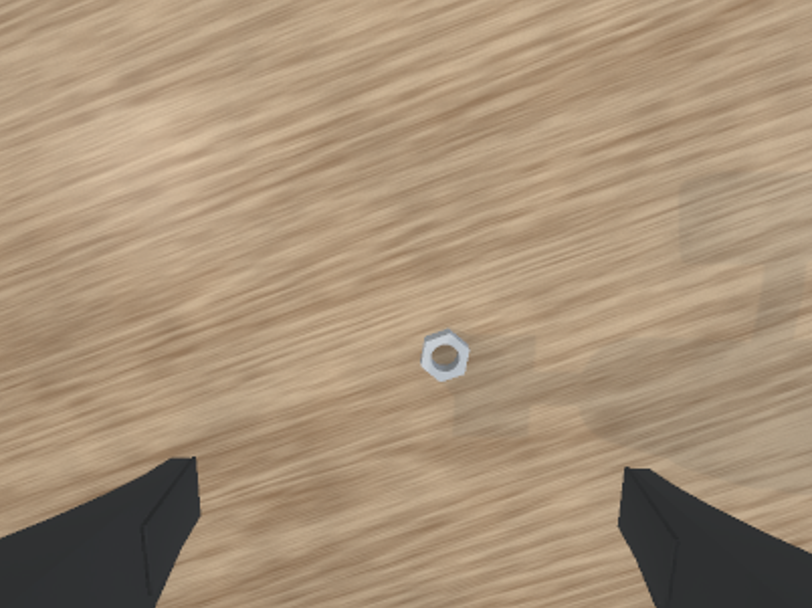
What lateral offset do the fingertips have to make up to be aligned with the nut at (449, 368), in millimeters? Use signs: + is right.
+17
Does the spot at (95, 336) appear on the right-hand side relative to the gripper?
No
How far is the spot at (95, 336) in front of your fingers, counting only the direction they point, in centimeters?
13.1
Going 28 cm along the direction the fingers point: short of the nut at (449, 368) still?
No
